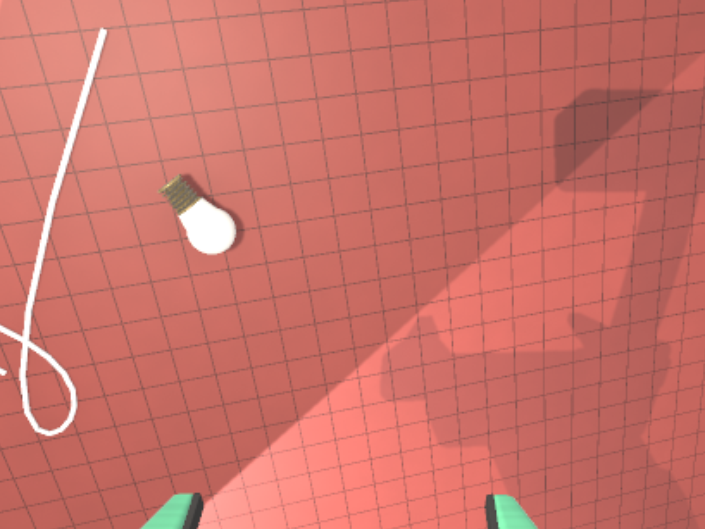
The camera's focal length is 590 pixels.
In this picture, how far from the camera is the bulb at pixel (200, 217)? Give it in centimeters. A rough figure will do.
around 34 cm
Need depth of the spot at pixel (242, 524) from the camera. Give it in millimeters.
around 433 mm
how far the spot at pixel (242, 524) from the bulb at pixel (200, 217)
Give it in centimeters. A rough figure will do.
around 24 cm
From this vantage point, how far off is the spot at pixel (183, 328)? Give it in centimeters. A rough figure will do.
around 38 cm
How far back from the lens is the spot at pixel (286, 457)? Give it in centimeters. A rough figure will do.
around 42 cm
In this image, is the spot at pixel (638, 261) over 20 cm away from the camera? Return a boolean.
true
